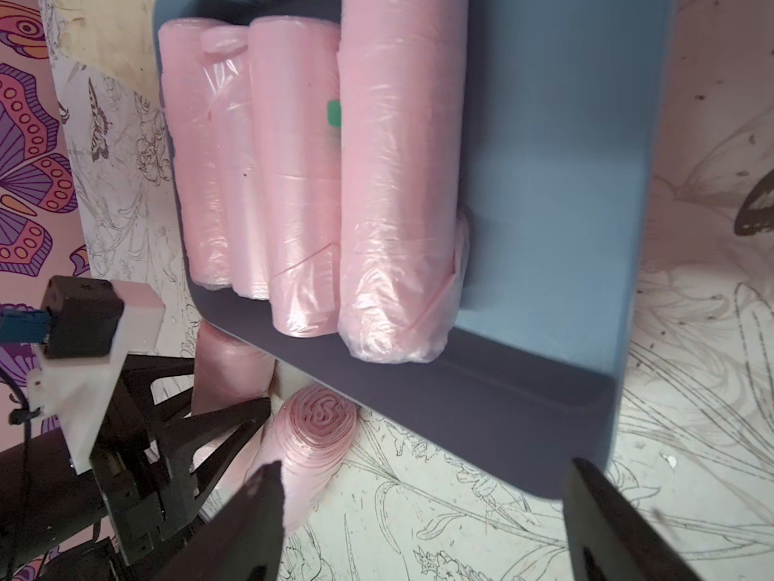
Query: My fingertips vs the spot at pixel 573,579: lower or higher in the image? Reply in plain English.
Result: The fingertips are higher in the image.
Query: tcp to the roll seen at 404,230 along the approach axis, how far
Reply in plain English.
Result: Along where the gripper points, the separation between its tips and the roll seen at 404,230 is 7.2 cm.
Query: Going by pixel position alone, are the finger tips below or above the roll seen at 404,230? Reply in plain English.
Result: In the image, the finger tips are below the roll seen at 404,230.
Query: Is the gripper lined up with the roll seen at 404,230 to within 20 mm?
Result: no
